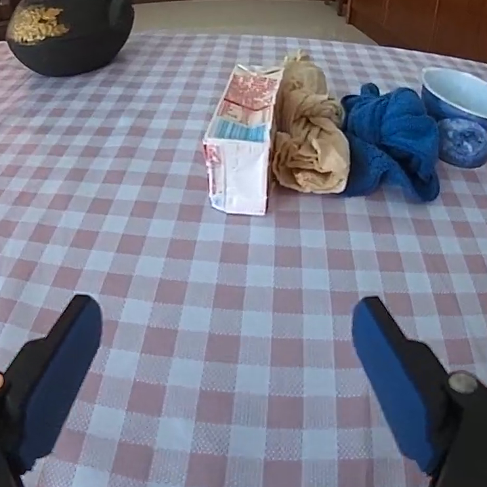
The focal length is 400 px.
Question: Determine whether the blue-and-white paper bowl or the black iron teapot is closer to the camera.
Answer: the blue-and-white paper bowl

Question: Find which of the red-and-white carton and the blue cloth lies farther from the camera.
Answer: the blue cloth

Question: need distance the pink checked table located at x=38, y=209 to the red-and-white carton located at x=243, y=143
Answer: approximately 14.0 cm

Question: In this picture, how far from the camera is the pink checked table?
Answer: approximately 24.3 cm

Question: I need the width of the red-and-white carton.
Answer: approximately 3.6 cm

